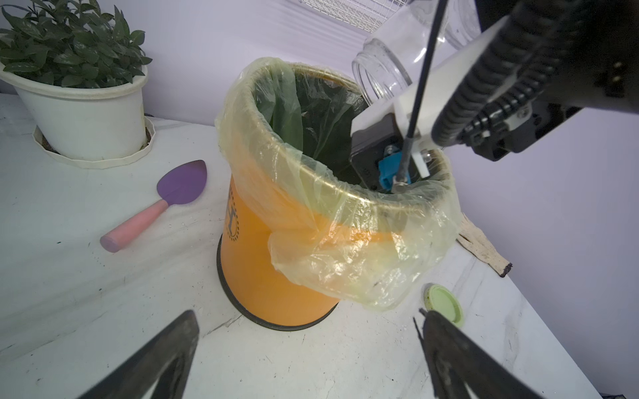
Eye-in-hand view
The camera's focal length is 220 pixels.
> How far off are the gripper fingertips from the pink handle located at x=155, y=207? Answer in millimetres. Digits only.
366
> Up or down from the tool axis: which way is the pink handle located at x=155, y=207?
down
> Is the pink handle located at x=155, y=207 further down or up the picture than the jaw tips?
up
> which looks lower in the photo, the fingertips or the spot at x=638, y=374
the spot at x=638, y=374
